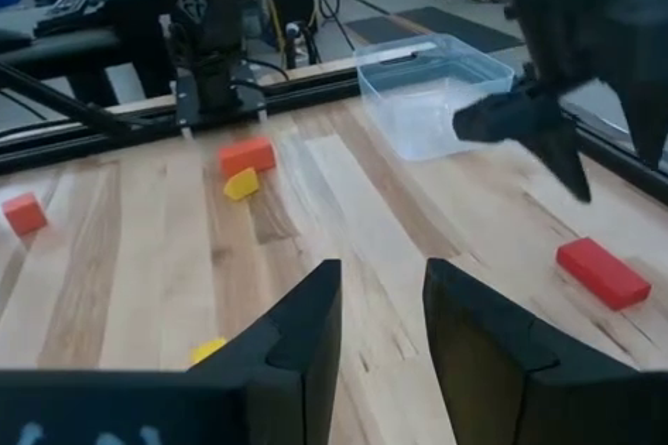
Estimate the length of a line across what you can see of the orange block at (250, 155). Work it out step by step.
True size ≈ 6.0 cm
Edge pixels: (221, 163), (273, 150)
Size in pixels = √((273 − 221)² + (163 − 150)²) = 54 px
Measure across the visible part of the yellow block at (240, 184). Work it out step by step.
True size ≈ 3.9 cm
Edge pixels: (224, 193), (257, 176)
Size in pixels = √((257 − 224)² + (193 − 176)²) = 37 px
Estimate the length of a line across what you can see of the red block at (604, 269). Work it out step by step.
True size ≈ 3.2 cm
Edge pixels: (589, 289), (615, 257)
Size in pixels = √((615 − 589)² + (289 − 257)²) = 41 px
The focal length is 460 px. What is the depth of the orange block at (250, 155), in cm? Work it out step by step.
Depth = focal length × true size / size in pixels = 460 × 6.0 / 54 = 51.1 cm
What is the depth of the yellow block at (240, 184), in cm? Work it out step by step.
Depth = focal length × true size / size in pixels = 460 × 3.9 / 37 = 48.5 cm
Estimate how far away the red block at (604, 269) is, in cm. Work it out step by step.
Depth = focal length × true size / size in pixels = 460 × 3.2 / 41 = 35.9 cm
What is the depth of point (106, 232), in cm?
46.6
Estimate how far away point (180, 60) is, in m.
0.615
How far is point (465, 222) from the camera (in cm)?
42.0
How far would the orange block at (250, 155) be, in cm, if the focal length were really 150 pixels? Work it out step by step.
Depth = focal length × true size / size in pixels = 150 × 6.0 / 54 = 16.7 cm
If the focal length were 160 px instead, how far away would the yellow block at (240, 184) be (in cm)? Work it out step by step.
Depth = focal length × true size / size in pixels = 160 × 3.9 / 37 = 16.9 cm
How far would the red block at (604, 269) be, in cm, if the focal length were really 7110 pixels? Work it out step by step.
Depth = focal length × true size / size in pixels = 7110 × 3.2 / 41 = 554.9 cm
